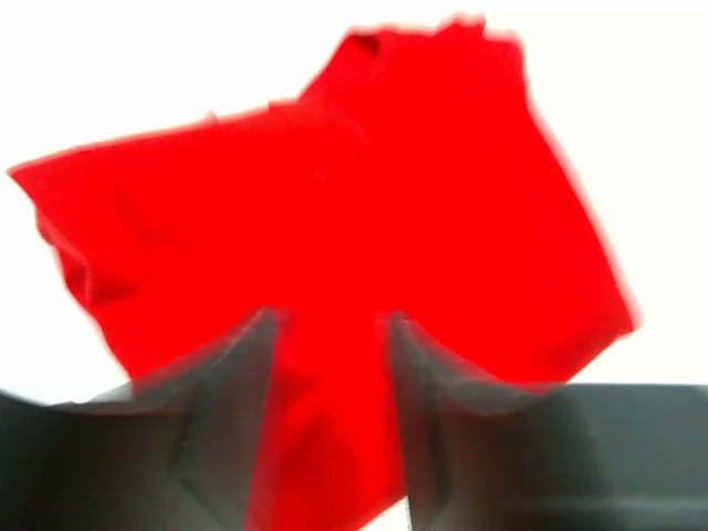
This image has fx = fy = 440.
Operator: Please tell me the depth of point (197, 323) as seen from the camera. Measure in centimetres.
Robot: The camera is 17.4 cm from point (197, 323).
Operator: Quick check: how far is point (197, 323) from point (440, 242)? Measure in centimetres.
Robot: Looks like 11.7 cm.
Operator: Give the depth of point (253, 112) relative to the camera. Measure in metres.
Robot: Roughly 0.214 m from the viewpoint.
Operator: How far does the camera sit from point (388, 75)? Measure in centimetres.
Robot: It's 23.1 cm away.
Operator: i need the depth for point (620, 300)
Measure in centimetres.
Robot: Around 23.4 cm.
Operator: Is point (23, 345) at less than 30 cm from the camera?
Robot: Yes.
